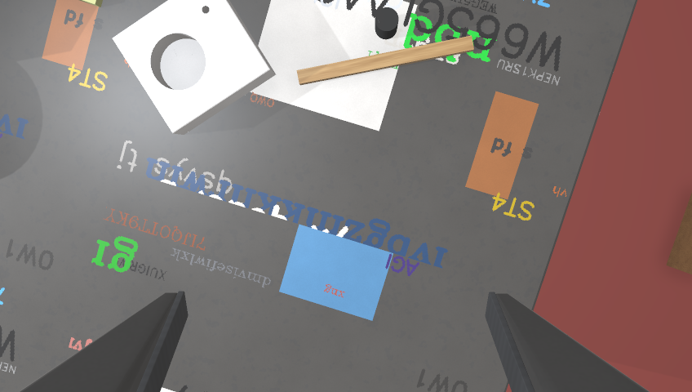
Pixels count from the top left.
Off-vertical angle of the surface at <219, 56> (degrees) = 90
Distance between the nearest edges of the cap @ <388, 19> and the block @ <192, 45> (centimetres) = 7
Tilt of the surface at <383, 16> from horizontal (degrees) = 0
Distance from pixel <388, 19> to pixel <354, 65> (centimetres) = 4
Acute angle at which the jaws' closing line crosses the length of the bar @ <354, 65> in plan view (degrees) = 11
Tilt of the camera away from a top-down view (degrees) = 5
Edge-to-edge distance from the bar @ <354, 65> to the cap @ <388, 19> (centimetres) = 1
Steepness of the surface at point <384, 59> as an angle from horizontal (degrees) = 0
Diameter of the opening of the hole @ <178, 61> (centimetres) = 4
